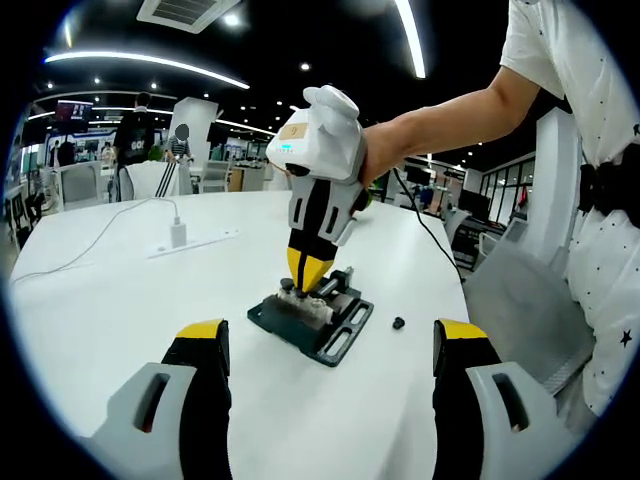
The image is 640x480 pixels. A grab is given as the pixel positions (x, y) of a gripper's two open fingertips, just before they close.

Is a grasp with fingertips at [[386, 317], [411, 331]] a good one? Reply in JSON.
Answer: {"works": true}

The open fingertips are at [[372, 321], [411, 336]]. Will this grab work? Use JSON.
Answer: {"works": false, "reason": "slips"}

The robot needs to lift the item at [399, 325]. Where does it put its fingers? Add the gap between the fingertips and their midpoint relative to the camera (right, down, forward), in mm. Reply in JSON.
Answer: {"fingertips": [[396, 337], [397, 314]], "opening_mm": 61, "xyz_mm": [105, 140, 287]}

